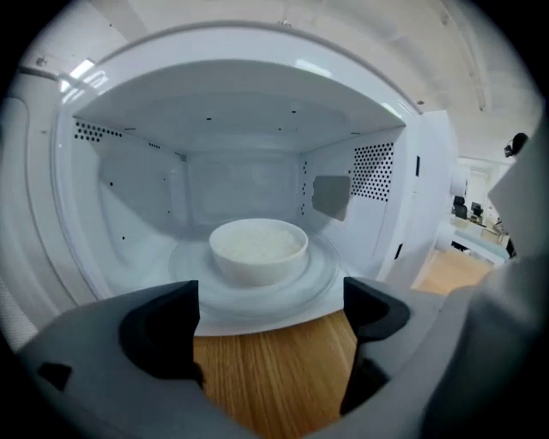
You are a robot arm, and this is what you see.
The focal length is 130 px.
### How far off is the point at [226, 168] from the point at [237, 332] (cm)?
30.0 centimeters.

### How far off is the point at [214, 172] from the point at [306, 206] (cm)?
23.0 centimeters.

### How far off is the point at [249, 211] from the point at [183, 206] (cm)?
15.7 centimeters.

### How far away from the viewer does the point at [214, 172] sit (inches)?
10.8 inches.

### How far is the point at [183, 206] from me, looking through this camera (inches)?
9.9 inches.

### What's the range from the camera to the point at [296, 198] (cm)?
34.9 centimeters.

